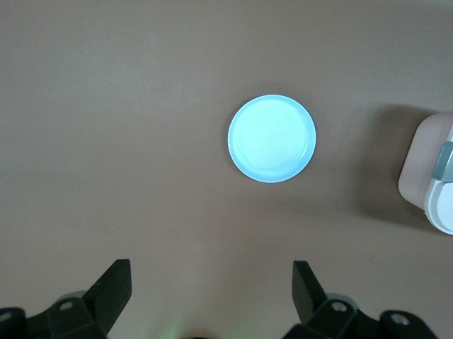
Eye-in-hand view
Prompt: Judging by the image, how wide do you think the blue plate is (millimeters)?
Response: 184

